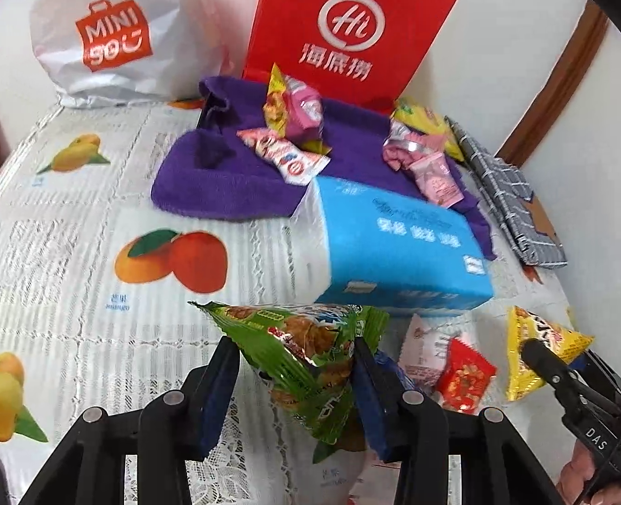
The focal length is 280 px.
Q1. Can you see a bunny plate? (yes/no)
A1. No.

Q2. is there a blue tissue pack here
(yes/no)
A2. Yes.

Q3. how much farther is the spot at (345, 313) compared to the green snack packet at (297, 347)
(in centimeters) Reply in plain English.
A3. by 2.1 centimeters

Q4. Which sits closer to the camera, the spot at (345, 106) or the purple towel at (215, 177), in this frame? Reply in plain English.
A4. The purple towel at (215, 177) is closer.

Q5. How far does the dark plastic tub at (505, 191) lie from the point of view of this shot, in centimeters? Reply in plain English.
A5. I don't see a dark plastic tub.

